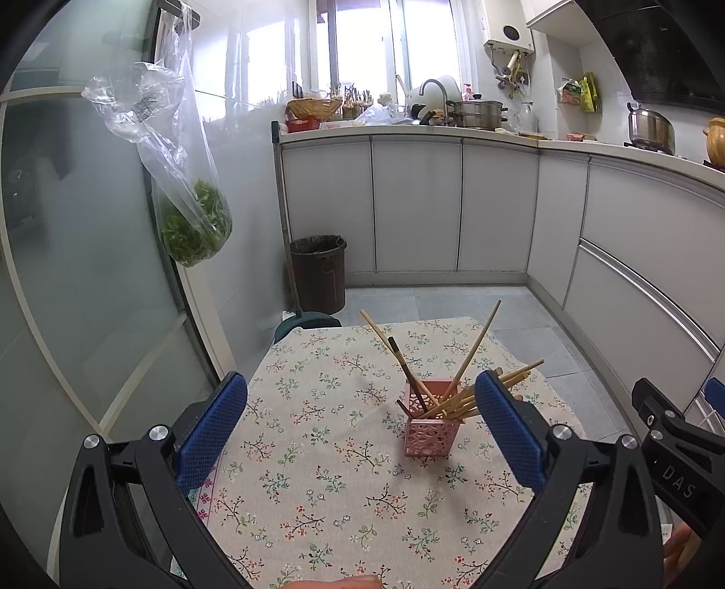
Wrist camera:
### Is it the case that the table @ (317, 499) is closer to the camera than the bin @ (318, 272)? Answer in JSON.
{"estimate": true}

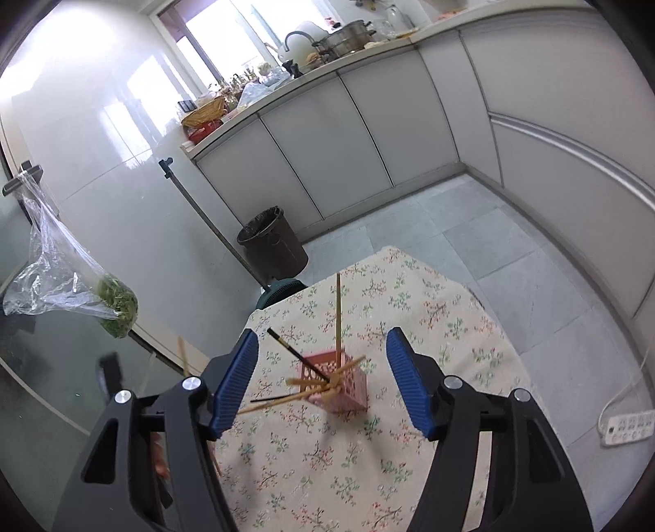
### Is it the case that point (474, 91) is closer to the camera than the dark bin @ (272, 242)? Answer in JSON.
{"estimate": true}

